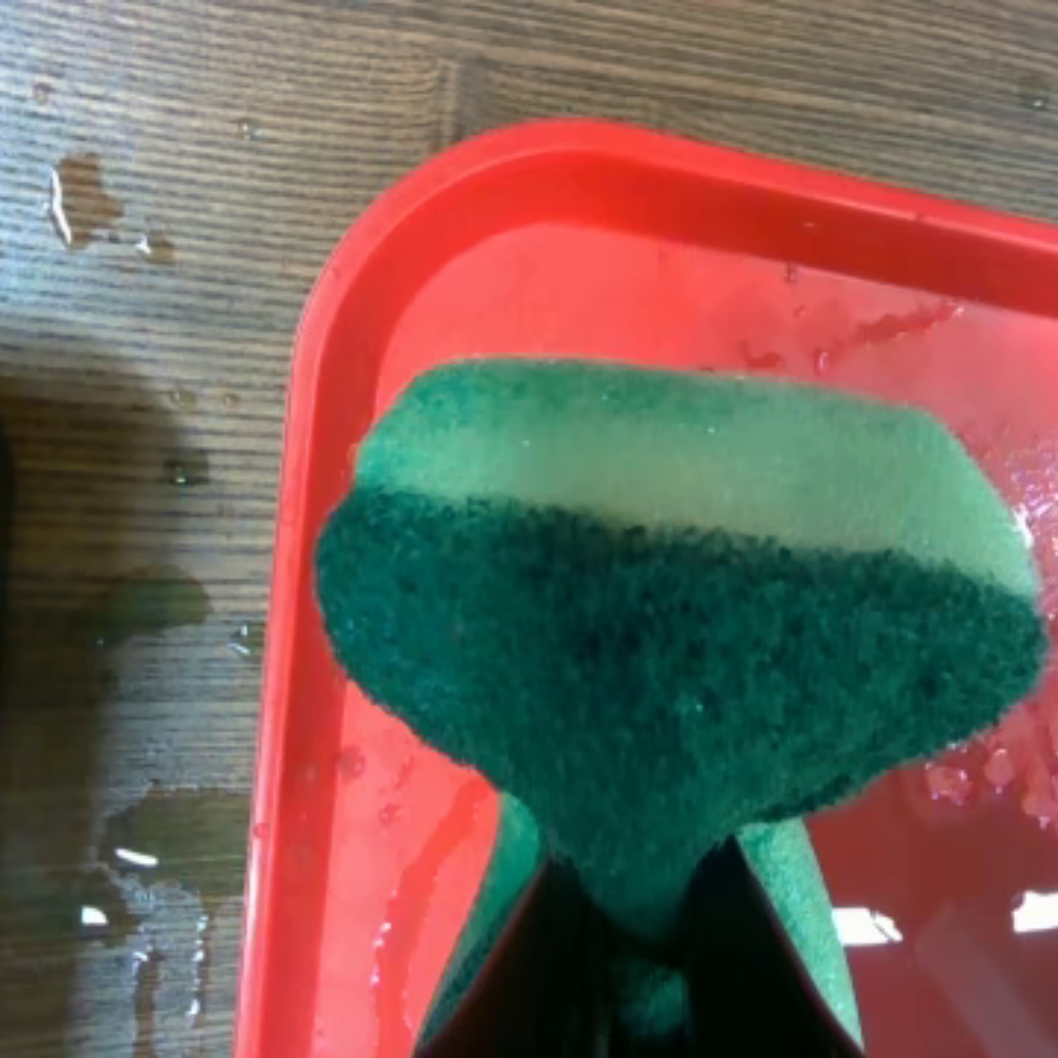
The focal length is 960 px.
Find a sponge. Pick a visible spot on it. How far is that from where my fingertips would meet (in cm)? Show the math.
Where the fingertips would meet: at (645, 869), depth ≈ 9.5 cm
Sponge: at (680, 574), depth ≈ 6.9 cm
Ahead = object depth − fingertip depth = 6.9 − 9.5 = -2.6 cm
Right of the fingertips ≈ 0.3 cm
Down from the fingertips ≈ -3.1 cm
Straight-line distance = √(ahead² + right² + down²) = √((-2.6)² + 0.3² + (-3.1)²) = 4.1 cm
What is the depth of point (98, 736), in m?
0.169
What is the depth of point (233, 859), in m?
0.181
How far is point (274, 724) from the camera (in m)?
0.161
